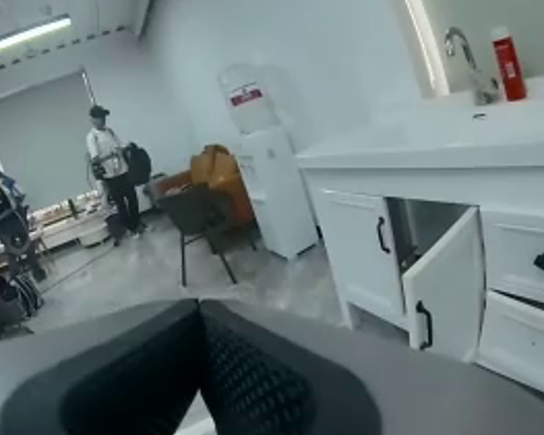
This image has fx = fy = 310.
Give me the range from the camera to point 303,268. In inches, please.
78.5 in
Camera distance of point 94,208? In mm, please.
3639 mm
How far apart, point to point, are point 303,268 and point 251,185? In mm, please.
632 mm
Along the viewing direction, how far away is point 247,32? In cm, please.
192.7 cm
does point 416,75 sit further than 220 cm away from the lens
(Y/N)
N
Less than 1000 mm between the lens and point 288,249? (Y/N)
N
